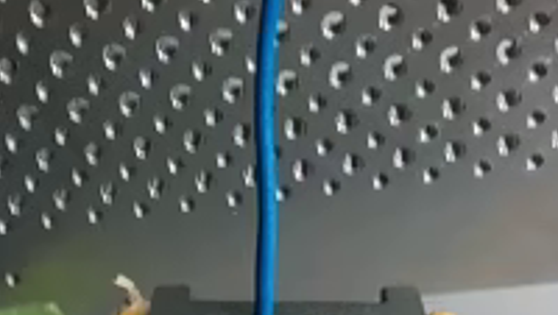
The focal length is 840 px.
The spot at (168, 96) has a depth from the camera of 12.5 inches.
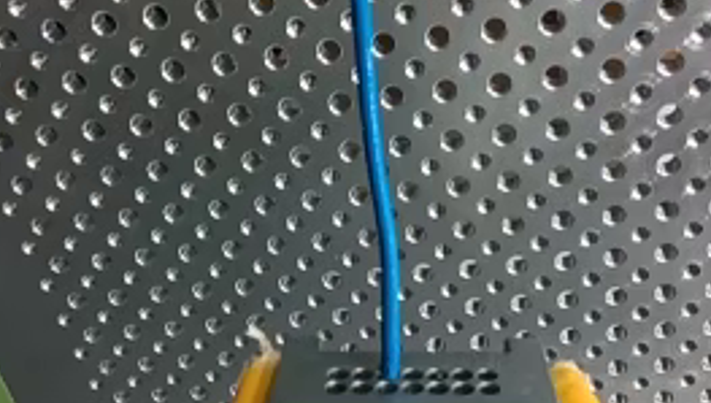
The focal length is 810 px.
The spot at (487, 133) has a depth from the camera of 12.2 inches.
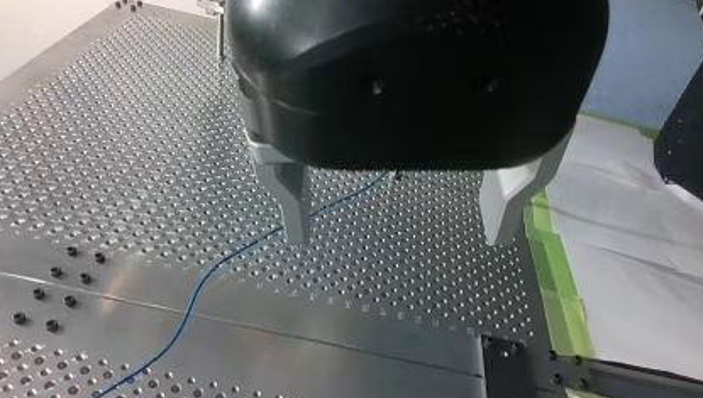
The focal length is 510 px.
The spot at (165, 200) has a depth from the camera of 24.9 inches.
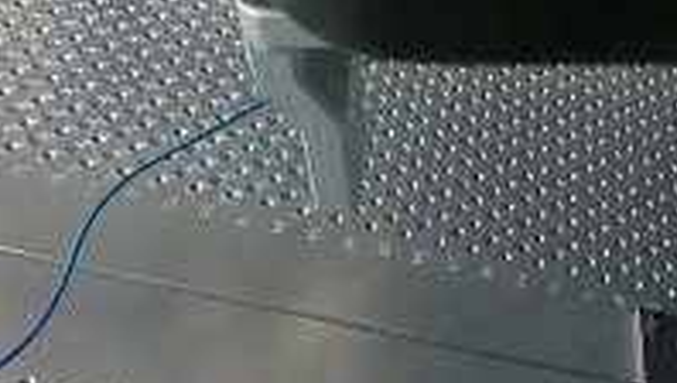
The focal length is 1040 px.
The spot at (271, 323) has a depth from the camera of 21.2 inches.
